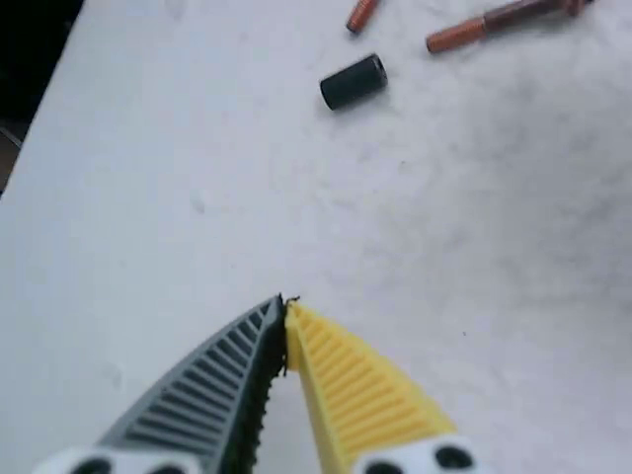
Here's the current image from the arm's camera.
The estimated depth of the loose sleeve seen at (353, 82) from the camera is 24 centimeters.
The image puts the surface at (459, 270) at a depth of 22 centimeters.
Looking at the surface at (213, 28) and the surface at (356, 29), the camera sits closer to the surface at (356, 29).
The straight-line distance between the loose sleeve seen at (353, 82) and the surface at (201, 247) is 15 centimeters.
